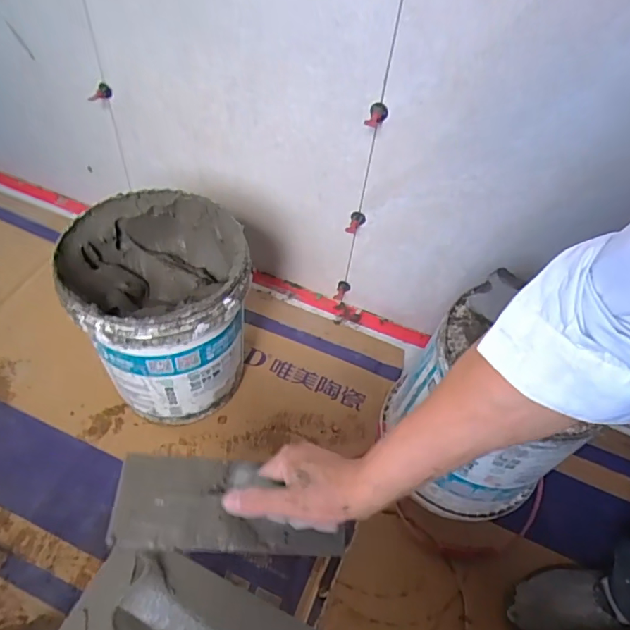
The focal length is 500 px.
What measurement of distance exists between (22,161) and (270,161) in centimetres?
71.8

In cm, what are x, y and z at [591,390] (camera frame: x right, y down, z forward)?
(20.1, 5.5, 36.5)

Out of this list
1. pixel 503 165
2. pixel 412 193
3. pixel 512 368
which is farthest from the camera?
pixel 412 193

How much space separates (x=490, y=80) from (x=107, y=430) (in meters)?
0.935

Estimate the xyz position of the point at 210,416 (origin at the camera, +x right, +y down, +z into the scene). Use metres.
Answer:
(-0.218, 0.211, 1.045)

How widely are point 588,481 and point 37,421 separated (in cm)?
111.6

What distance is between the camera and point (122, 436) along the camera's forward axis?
1.008 meters

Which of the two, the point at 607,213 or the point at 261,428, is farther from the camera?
the point at 261,428

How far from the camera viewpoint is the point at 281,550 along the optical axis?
55.9 centimetres

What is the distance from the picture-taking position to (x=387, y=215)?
1.011 m

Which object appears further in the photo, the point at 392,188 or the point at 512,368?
the point at 392,188

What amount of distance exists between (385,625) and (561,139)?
2.727 ft

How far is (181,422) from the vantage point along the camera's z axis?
3.390 ft

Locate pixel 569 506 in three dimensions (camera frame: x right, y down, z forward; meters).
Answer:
(0.490, 0.368, 0.964)

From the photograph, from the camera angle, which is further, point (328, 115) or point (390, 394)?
point (390, 394)

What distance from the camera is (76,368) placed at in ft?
3.650

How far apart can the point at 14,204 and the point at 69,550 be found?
0.943m

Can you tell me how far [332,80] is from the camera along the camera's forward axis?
871 mm

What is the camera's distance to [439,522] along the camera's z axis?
932 millimetres

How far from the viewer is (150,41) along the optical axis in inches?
37.56

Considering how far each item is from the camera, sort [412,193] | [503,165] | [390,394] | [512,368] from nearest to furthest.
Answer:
[512,368]
[503,165]
[412,193]
[390,394]

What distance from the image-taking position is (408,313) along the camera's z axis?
119.9cm

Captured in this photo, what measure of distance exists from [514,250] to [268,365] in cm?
56.8
